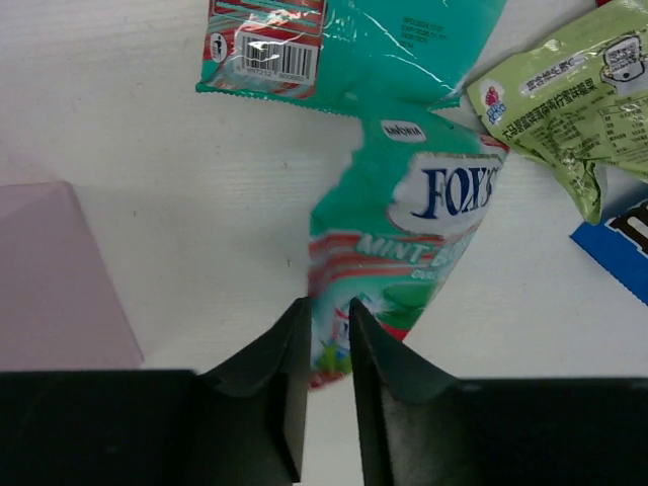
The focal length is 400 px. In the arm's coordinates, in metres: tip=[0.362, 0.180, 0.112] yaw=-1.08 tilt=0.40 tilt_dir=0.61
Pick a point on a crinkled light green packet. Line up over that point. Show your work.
Crinkled light green packet: pixel (577, 96)
Where the gripper would land: (338, 201)
Gap right in the image ≈ 0.119 m
Gap up in the image ≈ 0.062 m
Image right, in the arm's axes = (cos(yaw), sin(yaw)) = (cos(-1.08), sin(-1.08)) = (0.471, -0.882)
Image up, in the arm's axes = (-sin(yaw), cos(yaw)) = (0.882, 0.471)
Move = gap right * image right + gap up * image up = 0.119 * (0.471, -0.882) + 0.062 * (0.882, 0.471) = (0.111, -0.076) m
Target = tip + move = (0.362, 0.180) + (0.111, -0.076) = (0.473, 0.104) m
Length of the move = sqrt(0.111^2 + (-0.076)^2) = 0.135 m
Lined up before the move (within 0.02 m)? 0.135 >= 0.02, so no
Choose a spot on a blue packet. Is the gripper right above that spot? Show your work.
Blue packet: pixel (618, 253)
Where the gripper would land: (338, 201)
Gap right in the image ≈ 0.162 m
Gap up in the image ≈ -0.021 m
Image right, in the arm's axes = (cos(yaw), sin(yaw)) = (cos(-1.08), sin(-1.08)) = (0.471, -0.882)
Image up, in the arm's axes = (-sin(yaw), cos(yaw)) = (0.882, 0.471)
Move = gap right * image right + gap up * image up = 0.162 * (0.471, -0.882) + (-0.021) * (0.882, 0.471) = (0.058, -0.153) m
Target = tip + move = (0.362, 0.180) + (0.058, -0.153) = (0.420, 0.027) m
Length of the move = sqrt(0.058^2 + (-0.153)^2) = 0.164 m
Lined up (within 0.02 m)? 0.164 >= 0.02, so no
